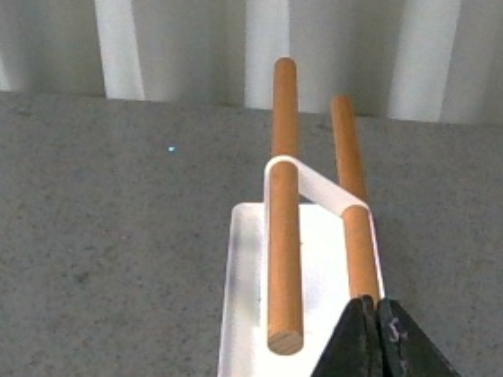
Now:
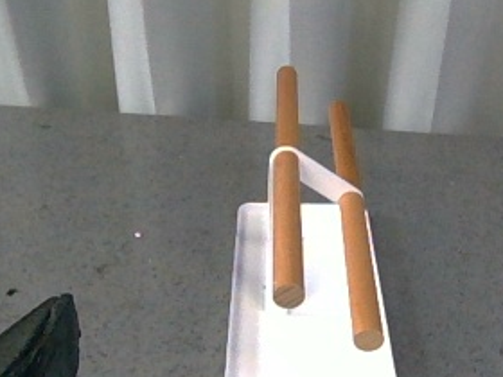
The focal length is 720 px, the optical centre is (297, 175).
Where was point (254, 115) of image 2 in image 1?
[250, 102]
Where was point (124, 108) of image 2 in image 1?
[111, 93]
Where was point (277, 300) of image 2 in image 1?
[272, 343]
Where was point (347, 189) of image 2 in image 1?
[351, 202]
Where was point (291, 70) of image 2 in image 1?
[290, 63]
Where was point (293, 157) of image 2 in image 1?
[291, 168]
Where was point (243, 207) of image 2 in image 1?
[237, 208]
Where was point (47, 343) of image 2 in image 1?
on the gripper
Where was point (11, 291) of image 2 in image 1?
out of view
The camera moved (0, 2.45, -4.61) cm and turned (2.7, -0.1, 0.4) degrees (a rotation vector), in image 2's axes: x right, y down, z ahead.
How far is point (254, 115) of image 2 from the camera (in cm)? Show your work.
Same point in image 1: (250, 102)
Lens distortion: small
With the camera's turn undone = (250, 102) rotated by (-2.7, 0.1, -0.4) degrees = (251, 136)
Parallax in y = 136 - 115 = 21 px
Pixels from centre = 136 - 175 = -39 px
Depth = (focal length * move down - pixels from centre * move ahead) / parallax = (720 * 2.45 - (-39) * (-4.61)) / 21 = (1764 - 179.79) / 21 = 1584.21 / 21 = 75.4 cm
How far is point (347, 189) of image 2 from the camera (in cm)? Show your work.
Same point in image 1: (351, 202)
Lens distortion: small
With the camera's turn undone = (351, 202) rotated by (-2.7, 0.1, -0.4) degrees = (353, 236)
Parallax in y = 236 - 189 = 47 px
Pixels from centre = 236 - 175 = 61 px
Depth = (focal length * move down - pixels from centre * move ahead) / parallax = (720 * 2.45 - 61 * (-4.61)) / 47 = (1764 - (-281.21)) / 47 = 2045.21 / 47 = 43.5 cm
